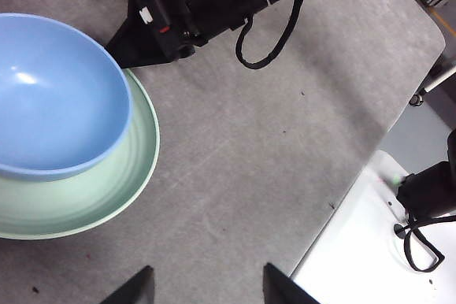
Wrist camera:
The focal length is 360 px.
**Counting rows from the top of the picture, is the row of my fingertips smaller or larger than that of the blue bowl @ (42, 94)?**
larger

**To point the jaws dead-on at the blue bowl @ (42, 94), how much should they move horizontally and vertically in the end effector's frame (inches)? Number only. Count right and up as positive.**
-5.7, 1.5

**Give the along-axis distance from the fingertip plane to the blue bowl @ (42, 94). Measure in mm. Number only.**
212

